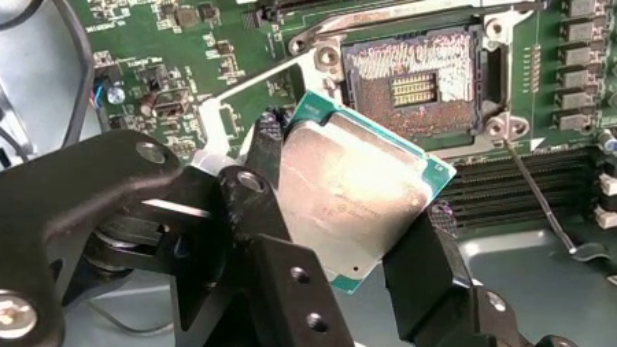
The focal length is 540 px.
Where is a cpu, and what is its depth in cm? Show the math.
Pixel: (354, 187)
Edge pixels: (289, 135), (401, 232)
Size in the image = √((401 − 289)² + (232 − 135)²) = 148 px
Actual size ≈ 4.0 cm
Depth = focal length × actual size / size in the image = 540 × 4.0 / 148 = 14.6 cm
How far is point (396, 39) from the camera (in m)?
0.229
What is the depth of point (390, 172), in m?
0.138
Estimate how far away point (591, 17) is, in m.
0.222
